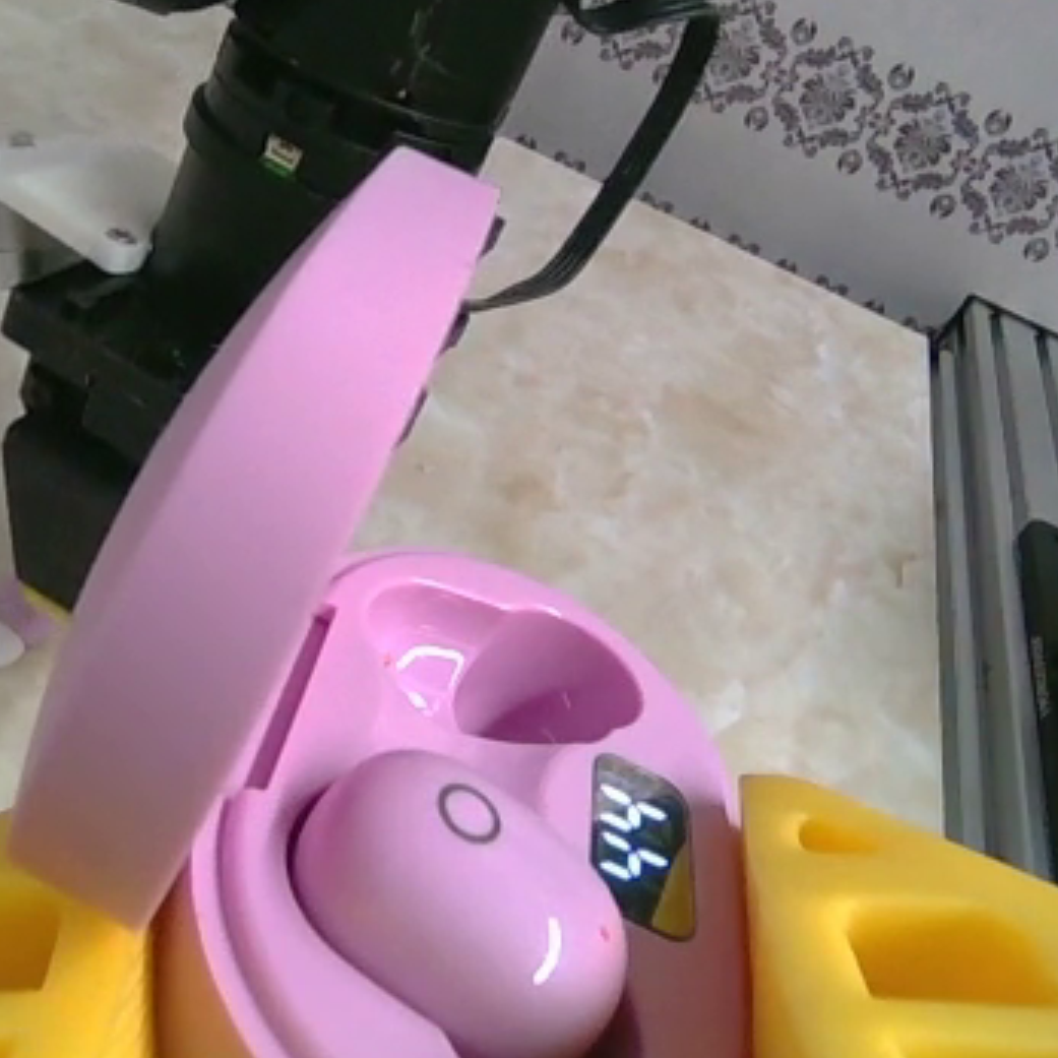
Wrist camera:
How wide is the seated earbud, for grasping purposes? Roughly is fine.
15 mm
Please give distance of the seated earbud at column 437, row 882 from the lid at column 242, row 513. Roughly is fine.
26 mm
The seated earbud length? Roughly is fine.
22 mm
